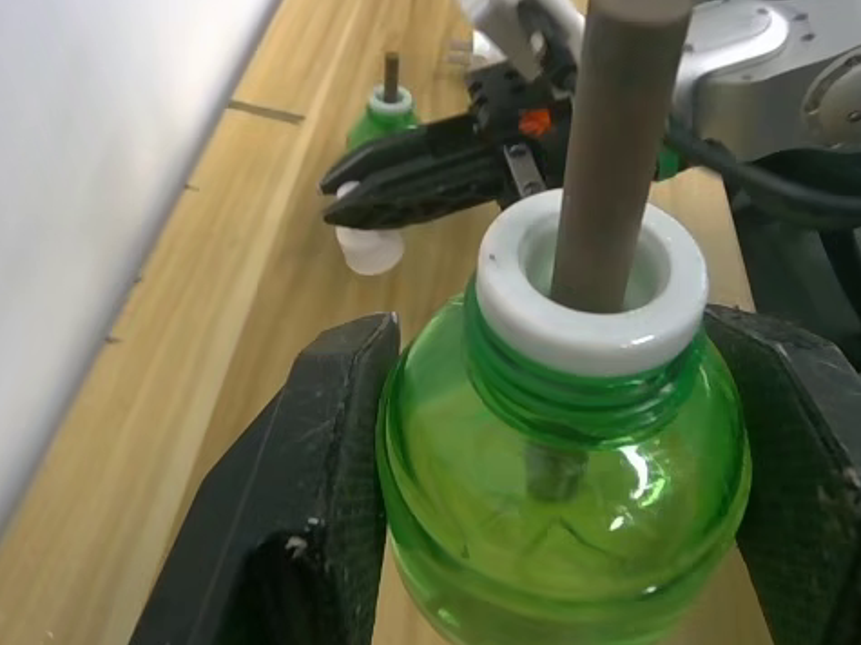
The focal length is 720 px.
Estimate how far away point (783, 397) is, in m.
0.07
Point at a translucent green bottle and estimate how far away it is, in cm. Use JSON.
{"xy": [564, 459], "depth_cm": 7.0}
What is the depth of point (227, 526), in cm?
6.0
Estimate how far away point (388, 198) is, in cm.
28.3
